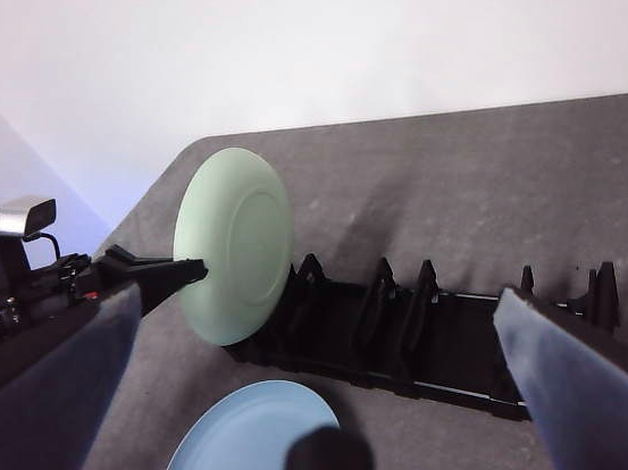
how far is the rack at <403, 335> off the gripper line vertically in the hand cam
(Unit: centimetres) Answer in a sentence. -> On the wrist cam picture, the rack at <403, 335> is away from where the fingers aim, vertically, by 21.5 cm down.
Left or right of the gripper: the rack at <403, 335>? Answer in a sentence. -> From the hand's current position, the rack at <403, 335> is to the right.
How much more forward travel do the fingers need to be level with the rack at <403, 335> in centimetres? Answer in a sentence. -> Along the tool axis, the rack at <403, 335> sits beyond the tool tip by 27.3 cm.
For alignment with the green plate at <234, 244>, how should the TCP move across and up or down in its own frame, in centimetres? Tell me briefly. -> Move the gripper 8.0 cm left and 14.2 cm down.
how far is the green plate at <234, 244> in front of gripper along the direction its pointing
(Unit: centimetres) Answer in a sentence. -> Moving straight along its axis, the tool tip reaches the level of the green plate at <234, 244> after 31.1 cm.
